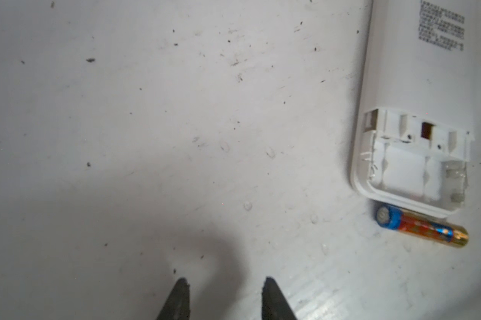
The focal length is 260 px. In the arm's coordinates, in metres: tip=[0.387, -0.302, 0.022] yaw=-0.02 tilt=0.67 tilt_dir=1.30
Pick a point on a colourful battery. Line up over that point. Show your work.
Colourful battery: pixel (423, 227)
Going straight down, the gripper lands at: (218, 282)
Gap right in the picture ≈ 0.091 m
Gap up in the picture ≈ 0.019 m
Picture right, in the arm's axes = (cos(yaw), sin(yaw)) = (cos(-0.02), sin(-0.02)) = (1.000, -0.020)
Picture up, in the arm's axes = (-sin(yaw), cos(yaw)) = (0.020, 1.000)
Move = gap right · picture right + gap up · picture up = 0.091 · (1.000, -0.020) + 0.019 · (0.020, 1.000) = (0.091, 0.017) m
Target = tip + move = (0.387, -0.302) + (0.091, 0.017) = (0.478, -0.285) m
Distance to move = √(0.091² + 0.017²) = 0.093 m
Lined up already (within 0.02 m)? 0.093 ≥ 0.02, so no
